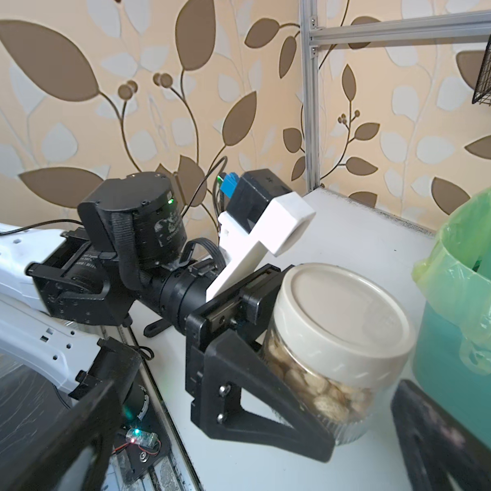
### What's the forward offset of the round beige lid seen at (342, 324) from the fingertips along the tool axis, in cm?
About 5.3 centimetres along the axis.

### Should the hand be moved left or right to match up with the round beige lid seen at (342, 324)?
It's right for the round beige lid seen at (342, 324).

